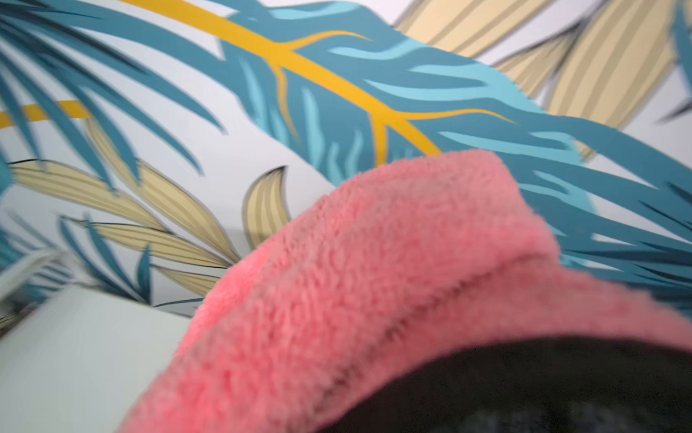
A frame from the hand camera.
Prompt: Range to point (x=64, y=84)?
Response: The camera is 24.7 cm from point (x=64, y=84).

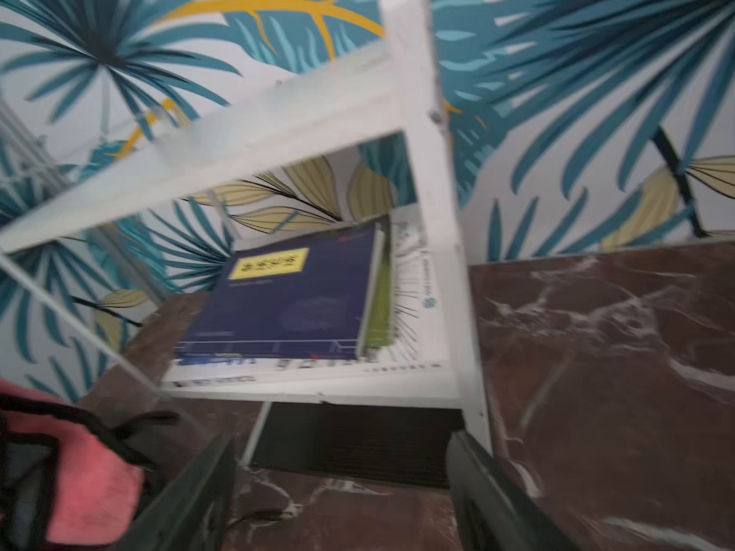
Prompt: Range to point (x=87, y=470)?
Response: The camera is 20.2 cm from point (x=87, y=470).

